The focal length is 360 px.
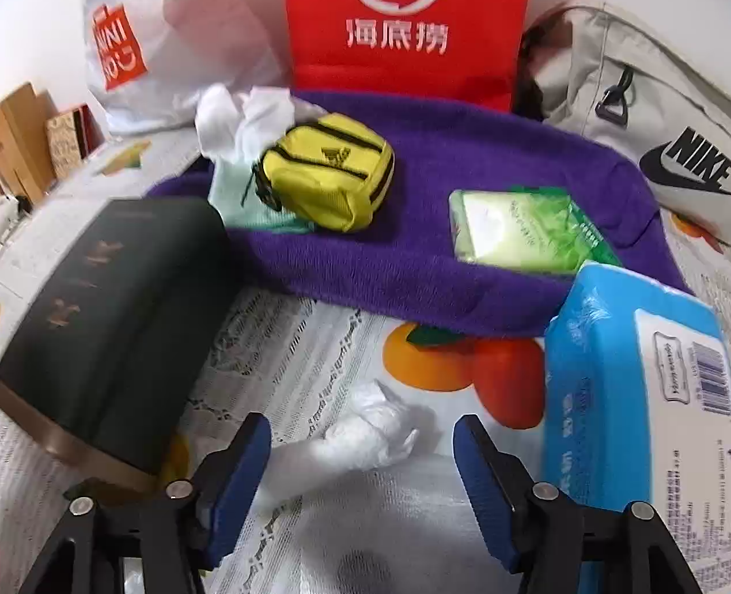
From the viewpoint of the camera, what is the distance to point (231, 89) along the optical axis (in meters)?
0.307

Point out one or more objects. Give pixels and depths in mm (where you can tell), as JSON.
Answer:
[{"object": "green tissue pack", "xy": [522, 224], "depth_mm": 173}, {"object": "blue wipes pack", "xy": [638, 399], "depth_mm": 86}, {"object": "dark box", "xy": [119, 323], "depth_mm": 102}, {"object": "yellow pouch", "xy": [325, 170], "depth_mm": 186}, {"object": "purple towel", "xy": [413, 248]}, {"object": "crumpled white cloth", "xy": [371, 426], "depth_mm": 122}]

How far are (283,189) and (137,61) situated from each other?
269mm

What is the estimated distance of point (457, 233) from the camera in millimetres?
179

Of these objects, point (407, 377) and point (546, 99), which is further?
point (546, 99)

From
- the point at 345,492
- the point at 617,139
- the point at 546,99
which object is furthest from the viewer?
the point at 546,99

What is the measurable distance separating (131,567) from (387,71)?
0.410 m

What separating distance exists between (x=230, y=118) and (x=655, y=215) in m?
0.309

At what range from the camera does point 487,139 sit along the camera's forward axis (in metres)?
0.283

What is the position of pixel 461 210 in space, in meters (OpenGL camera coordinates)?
(0.052, 0.048, -0.185)

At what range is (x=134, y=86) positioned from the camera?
0.268 metres

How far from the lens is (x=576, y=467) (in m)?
0.095

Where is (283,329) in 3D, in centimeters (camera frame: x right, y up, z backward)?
(-4.1, -1.6, -17.3)

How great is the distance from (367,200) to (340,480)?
13.8 cm

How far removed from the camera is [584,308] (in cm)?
11.8

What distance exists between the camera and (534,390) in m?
0.151

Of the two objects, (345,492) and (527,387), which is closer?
(345,492)

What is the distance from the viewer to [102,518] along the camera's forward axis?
0.184 feet
